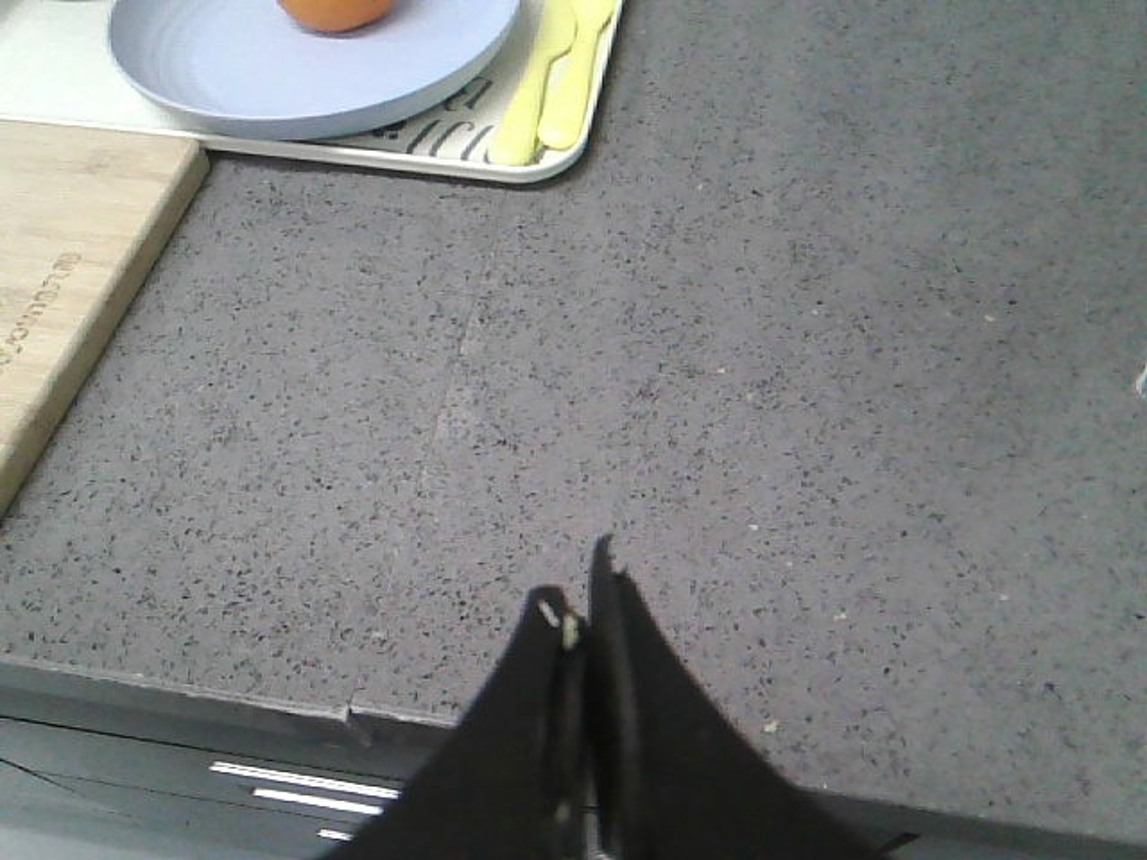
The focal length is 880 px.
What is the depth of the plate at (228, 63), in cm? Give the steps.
Real size: about 18.6 cm
Opposite edges: (120, 69), (481, 69)
Size in pixels = 481 - 120 = 361 px
Distance = focal length * real size / size in pixels = 880 * 18.6 / 361 = 45.3 cm
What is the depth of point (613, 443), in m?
0.353
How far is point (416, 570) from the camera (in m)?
0.326
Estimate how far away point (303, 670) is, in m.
0.307
